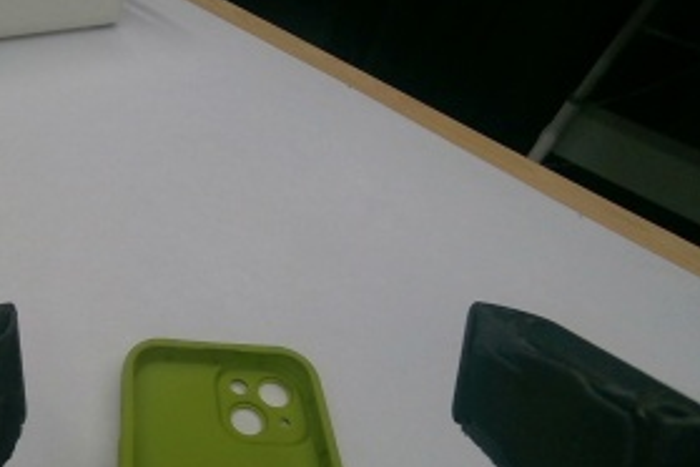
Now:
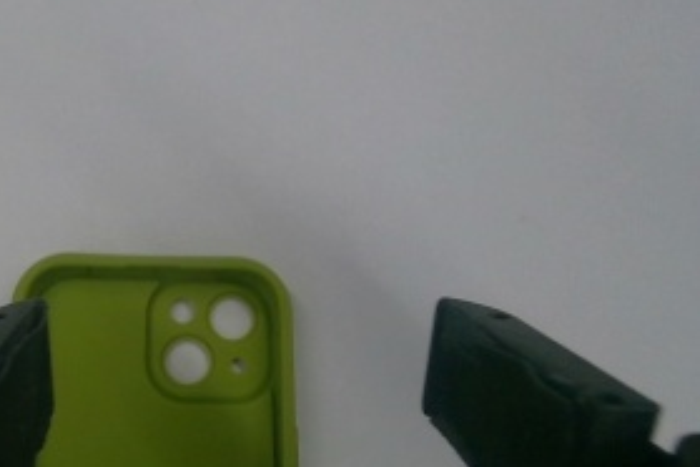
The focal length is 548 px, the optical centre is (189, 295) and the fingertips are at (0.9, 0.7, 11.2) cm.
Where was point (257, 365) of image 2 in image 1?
[300, 422]
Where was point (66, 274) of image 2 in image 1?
[153, 358]
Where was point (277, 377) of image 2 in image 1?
[318, 428]
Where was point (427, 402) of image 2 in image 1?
[459, 409]
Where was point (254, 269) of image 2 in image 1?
[292, 356]
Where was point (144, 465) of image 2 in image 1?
out of view
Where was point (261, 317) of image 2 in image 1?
[297, 393]
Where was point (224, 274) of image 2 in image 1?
[268, 362]
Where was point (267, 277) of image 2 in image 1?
[301, 361]
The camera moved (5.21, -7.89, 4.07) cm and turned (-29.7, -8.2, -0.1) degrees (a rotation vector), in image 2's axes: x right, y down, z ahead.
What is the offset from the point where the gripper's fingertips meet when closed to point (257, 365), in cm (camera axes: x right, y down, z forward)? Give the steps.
Match in image 1: (300, 422)
Lens distortion: small
With the camera's turn undone = (300, 422) rotated by (29.7, 8.2, 0.1) degrees = (389, 130)
Parallax in y = 130 - 365 = -235 px
Pixels from centre = 130 - 295 = -165 px
Depth = (focal length * move down - pixels from centre * move ahead) / parallax = (548 * (-7.89) - (-165) * 4.07) / (-235) = (-4323.72 - (-671.55)) / (-235) = -3652.17 / (-235) = 15.5 cm
Right of the camera = (x - centre x) * depth / focal length = (257 - 189) * 15.5 / 548 = 1.9 cm
Down from the camera = (y - centre y) * depth / focal length = (365 - 295) * 15.5 / 548 = 2.0 cm
From the fingertips = (right, down, depth) - fingertips = (1.9, 2.0, 15.5) - (0.9, 0.7, 11.2) = (1.0, 1.3, 4.3) cm
Is that point where the fingertips would close? no
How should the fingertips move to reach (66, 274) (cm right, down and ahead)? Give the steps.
Match in image 1: (153, 358)
Lens distortion: small
With the camera's turn undone = (153, 358) rotated by (29.7, 8.2, 0.1) degrees = (234, 60)
Parallax in y = 60 - 274 = -214 px
Pixels from centre = 60 - 295 = -235 px
Depth = (focal length * move down - pixels from centre * move ahead) / parallax = (548 * (-7.89) - (-235) * 4.07) / (-214) = (-4323.72 - (-956.45)) / (-214) = -3367.27 / (-214) = 15.7 cm
Right of the camera = (x - centre x) * depth / focal length = (66 - 189) * 15.7 / 548 = -3.5 cm
Down from the camera = (y - centre y) * depth / focal length = (274 - 295) * 15.7 / 548 = -0.6 cm
From the fingertips = (right, down, depth) - fingertips = (-3.5, -0.6, 15.7) - (0.9, 0.7, 11.2) = (-4.4, -1.3, 4.5) cm
Is that point where the fingertips would close? no
